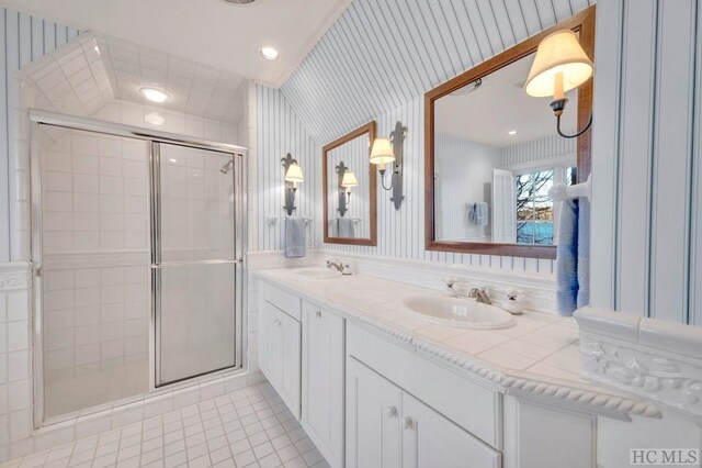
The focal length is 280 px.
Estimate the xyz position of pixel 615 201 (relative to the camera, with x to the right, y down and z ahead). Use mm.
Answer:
(535, -65, 557)

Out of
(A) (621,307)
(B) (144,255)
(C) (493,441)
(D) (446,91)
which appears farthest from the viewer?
(B) (144,255)

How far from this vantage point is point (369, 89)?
176 centimetres

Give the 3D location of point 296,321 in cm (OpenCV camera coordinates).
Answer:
(-31, 49, 155)

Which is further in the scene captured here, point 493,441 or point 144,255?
point 144,255

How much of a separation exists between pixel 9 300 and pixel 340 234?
193 cm

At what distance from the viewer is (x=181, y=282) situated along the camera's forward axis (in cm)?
216

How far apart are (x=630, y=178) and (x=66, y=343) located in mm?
3428

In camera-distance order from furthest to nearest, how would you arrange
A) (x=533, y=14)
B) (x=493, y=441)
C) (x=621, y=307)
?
1. (x=533, y=14)
2. (x=493, y=441)
3. (x=621, y=307)

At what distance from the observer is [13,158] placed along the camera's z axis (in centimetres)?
147

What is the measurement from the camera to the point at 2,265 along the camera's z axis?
1435 mm

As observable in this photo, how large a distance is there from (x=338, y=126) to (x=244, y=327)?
1.78m

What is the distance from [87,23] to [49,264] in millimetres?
1728

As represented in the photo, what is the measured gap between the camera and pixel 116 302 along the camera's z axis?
7.92 ft

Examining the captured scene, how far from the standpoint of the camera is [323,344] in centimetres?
131

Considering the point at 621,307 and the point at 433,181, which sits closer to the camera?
the point at 621,307

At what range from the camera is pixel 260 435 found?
5.39ft

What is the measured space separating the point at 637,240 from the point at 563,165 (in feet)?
1.96

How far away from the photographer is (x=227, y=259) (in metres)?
2.24

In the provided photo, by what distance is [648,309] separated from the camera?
518mm

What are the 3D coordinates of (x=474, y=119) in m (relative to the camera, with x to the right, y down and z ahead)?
(0.59, -0.55, 1.33)

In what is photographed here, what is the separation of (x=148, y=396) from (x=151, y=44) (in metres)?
2.31

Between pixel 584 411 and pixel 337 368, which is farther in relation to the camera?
pixel 337 368
